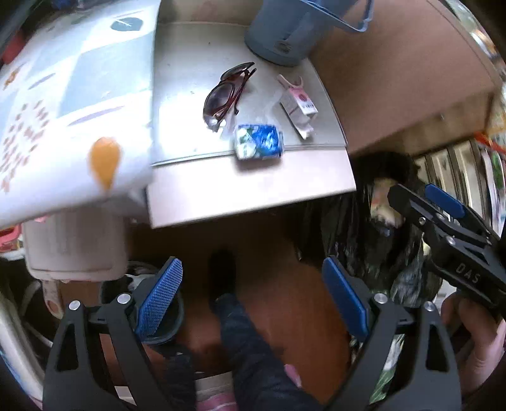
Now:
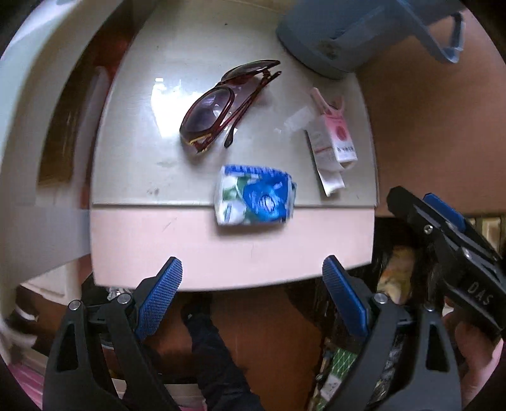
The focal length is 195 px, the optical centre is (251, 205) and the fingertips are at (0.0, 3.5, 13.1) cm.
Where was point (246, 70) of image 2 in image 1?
[234, 71]
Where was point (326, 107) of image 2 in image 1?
[290, 85]
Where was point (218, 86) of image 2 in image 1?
[221, 83]
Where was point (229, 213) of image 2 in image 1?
[245, 150]
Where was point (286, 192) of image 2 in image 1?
[277, 137]
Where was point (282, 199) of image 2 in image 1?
[275, 141]
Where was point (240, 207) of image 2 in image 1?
[252, 145]
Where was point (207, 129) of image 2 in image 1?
[222, 105]
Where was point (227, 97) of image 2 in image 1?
[230, 88]
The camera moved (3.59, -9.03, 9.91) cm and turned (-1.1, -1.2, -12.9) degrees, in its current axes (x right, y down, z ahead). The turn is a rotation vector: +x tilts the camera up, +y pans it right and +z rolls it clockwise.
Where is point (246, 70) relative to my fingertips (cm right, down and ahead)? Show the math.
Same point in image 1: (234, 71)
Lens distortion: too large to triangulate
Depth by eye: about 16.9 cm
Right of the camera: about -0.5 cm
Down from the camera: about -14.2 cm
From the fingertips = (right, down, depth) - fingertips = (-0.5, -14.2, 16.9) - (0.0, 3.5, 13.1) = (-0.5, -17.7, 3.8) cm
Between the fingers? no
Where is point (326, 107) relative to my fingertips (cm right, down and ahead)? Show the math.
Same point in image 1: (290, 85)
Lens distortion: too large to triangulate
Depth by eye: about 23.2 cm
Right of the camera: about 10.4 cm
Down from the camera: about -13.7 cm
From the fingertips = (right, down, depth) - fingertips = (10.4, -13.7, 23.2) - (0.0, 3.5, 13.1) = (10.4, -17.2, 10.1) cm
Between the fingers? no
